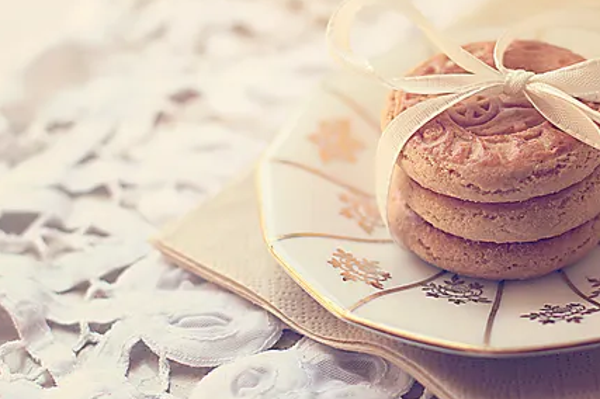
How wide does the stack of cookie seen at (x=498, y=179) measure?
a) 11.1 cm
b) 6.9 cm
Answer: b
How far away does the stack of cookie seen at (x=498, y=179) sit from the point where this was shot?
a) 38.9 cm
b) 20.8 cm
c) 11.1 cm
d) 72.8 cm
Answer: a
